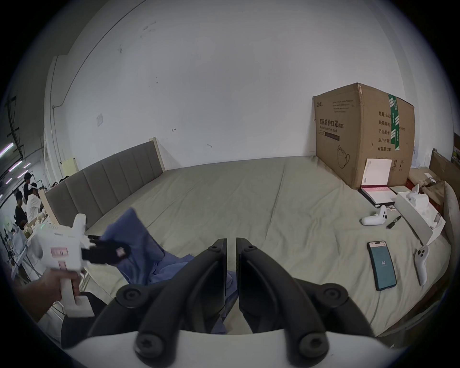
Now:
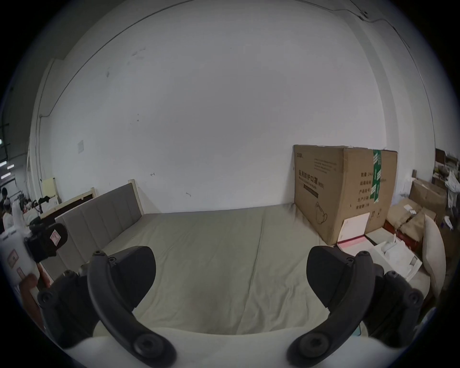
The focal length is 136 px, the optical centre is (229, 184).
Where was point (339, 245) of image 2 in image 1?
[363, 189]
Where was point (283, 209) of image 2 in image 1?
[305, 159]
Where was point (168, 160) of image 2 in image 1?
[189, 114]
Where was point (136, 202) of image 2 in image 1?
[158, 158]
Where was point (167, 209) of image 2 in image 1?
[188, 163]
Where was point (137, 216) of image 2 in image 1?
[158, 172]
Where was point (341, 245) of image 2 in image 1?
[365, 189]
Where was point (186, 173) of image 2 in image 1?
[207, 124]
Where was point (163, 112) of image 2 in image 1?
[182, 71]
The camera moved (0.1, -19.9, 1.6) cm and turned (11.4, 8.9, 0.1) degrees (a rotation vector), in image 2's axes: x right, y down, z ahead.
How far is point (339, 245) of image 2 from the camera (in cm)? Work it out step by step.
In image 1: (363, 189)
Lens distortion: too large to triangulate
Estimated depth ≈ 50.8 cm
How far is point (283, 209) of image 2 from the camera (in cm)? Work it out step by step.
In image 1: (305, 159)
Lens distortion: too large to triangulate
Estimated depth ≈ 102.7 cm
